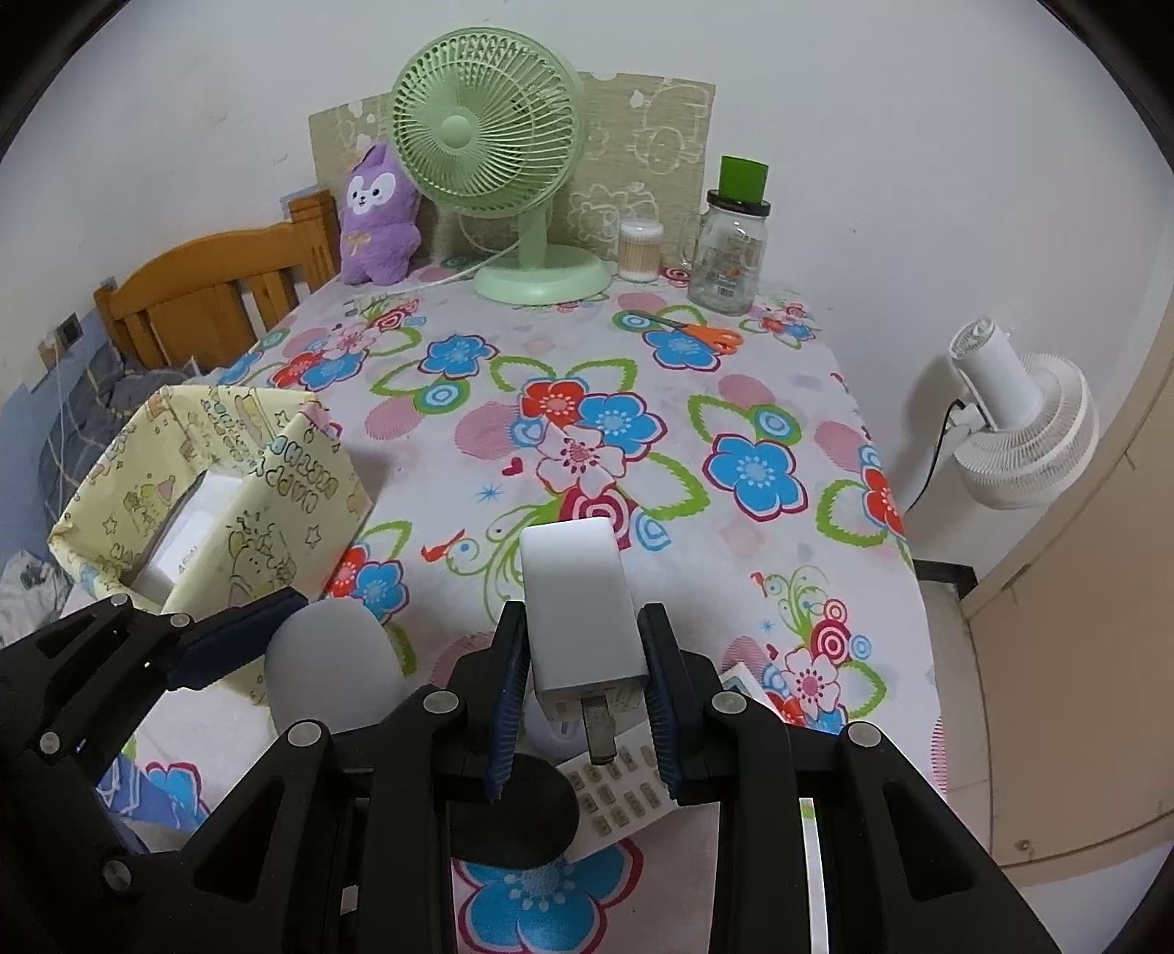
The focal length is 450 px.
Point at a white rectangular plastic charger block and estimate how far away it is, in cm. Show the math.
Location: (580, 594)
Edges: (530, 652), (639, 632)
Size in pixels = sqrt((639 - 530)^2 + (652 - 632)^2) = 111 px
Real size: about 2.5 cm
Distance from the camera = focal length * real size / size in pixels = 450 * 2.5 / 111 = 10.1 cm
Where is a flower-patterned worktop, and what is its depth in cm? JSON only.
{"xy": [734, 411], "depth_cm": 35.8}
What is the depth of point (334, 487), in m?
0.235
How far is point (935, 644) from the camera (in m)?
0.932
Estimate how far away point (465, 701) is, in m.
0.078
